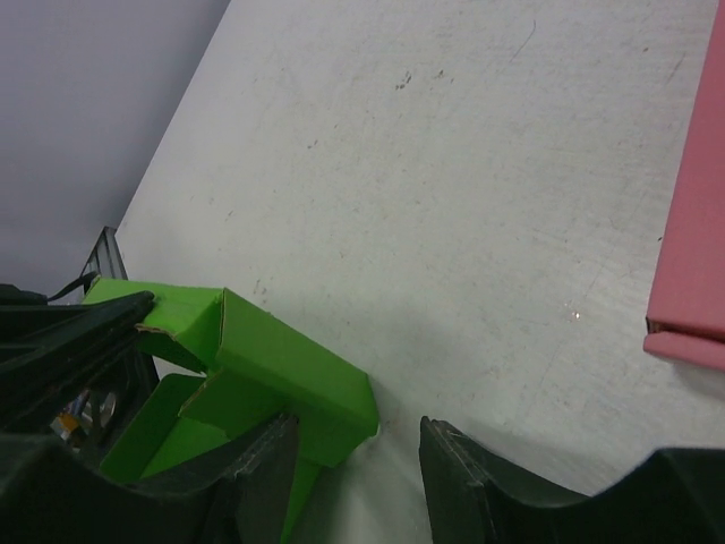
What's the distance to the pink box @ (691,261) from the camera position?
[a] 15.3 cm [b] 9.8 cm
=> [b]
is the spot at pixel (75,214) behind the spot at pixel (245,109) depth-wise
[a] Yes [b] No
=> [a]
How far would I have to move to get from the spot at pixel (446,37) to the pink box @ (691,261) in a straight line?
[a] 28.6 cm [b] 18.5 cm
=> [b]
